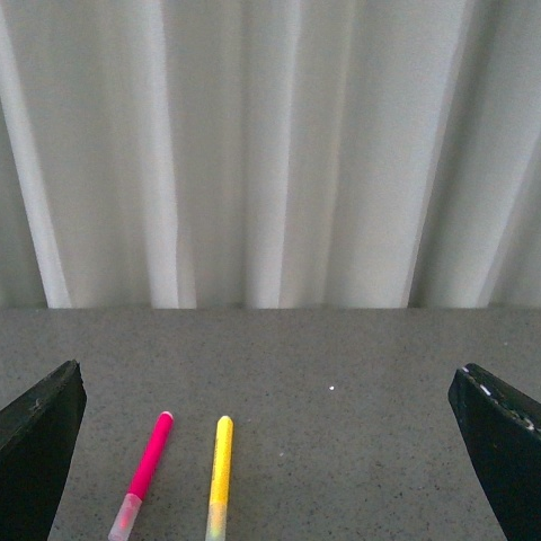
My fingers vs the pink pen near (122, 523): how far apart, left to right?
It comes to 9.0 cm to the left.

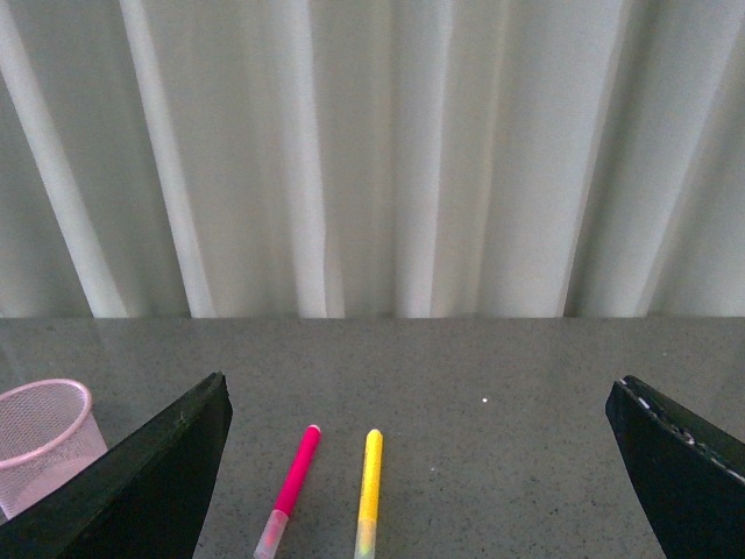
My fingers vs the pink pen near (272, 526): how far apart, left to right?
It comes to 8.8 cm to the left.

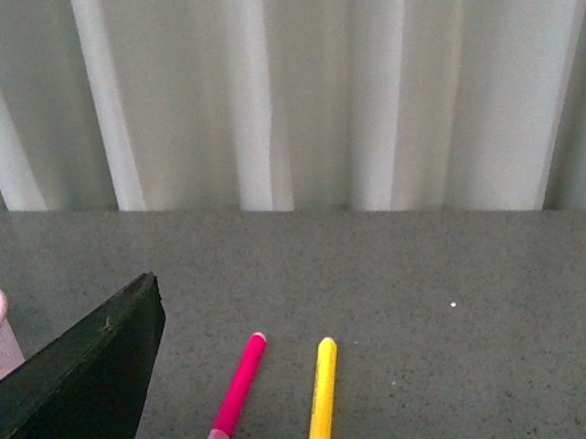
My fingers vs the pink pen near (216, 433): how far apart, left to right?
It comes to 8.6 cm to the left.

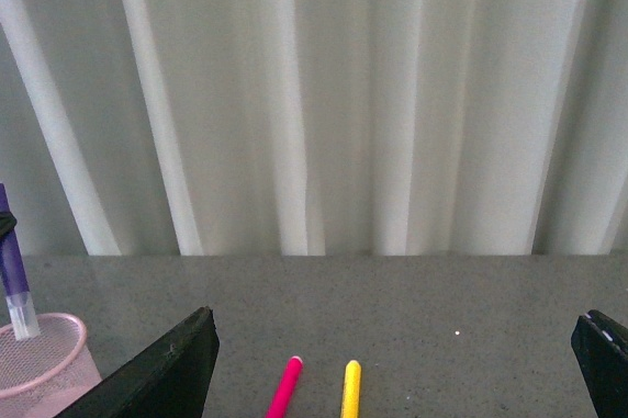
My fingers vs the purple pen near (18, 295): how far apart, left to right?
It comes to 24.8 cm to the left.

